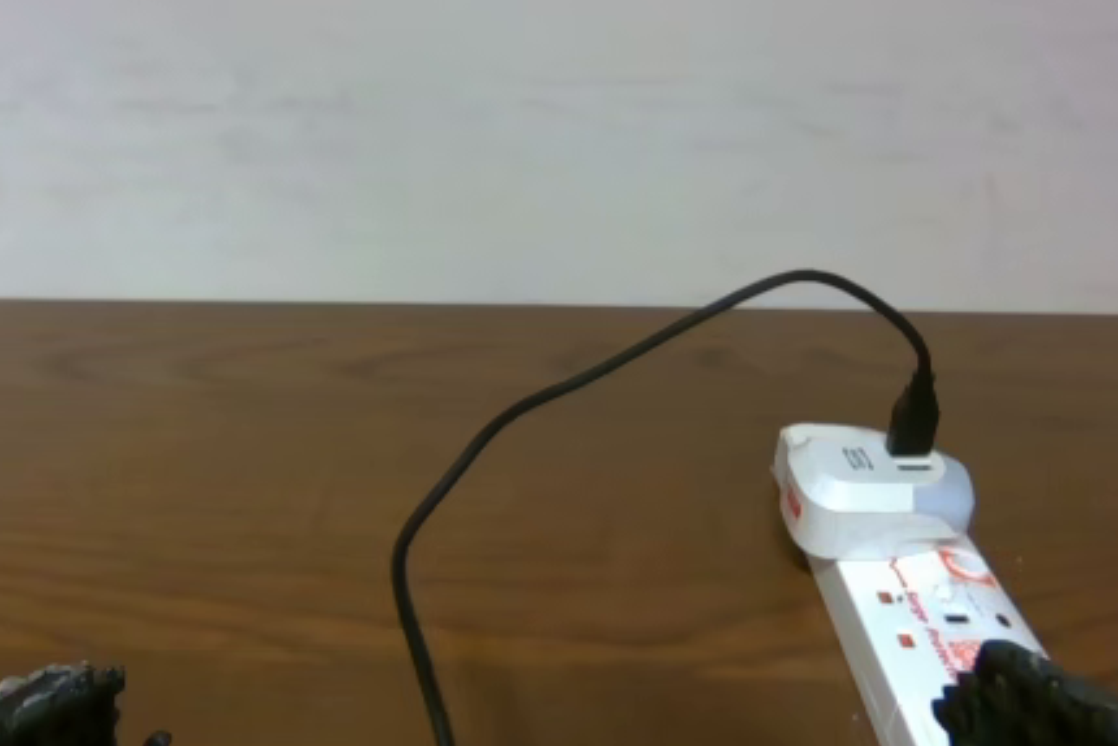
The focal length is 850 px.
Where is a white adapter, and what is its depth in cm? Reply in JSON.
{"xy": [877, 508], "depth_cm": 32.1}
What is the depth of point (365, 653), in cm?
33.0
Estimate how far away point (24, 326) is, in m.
0.60
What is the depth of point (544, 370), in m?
0.53
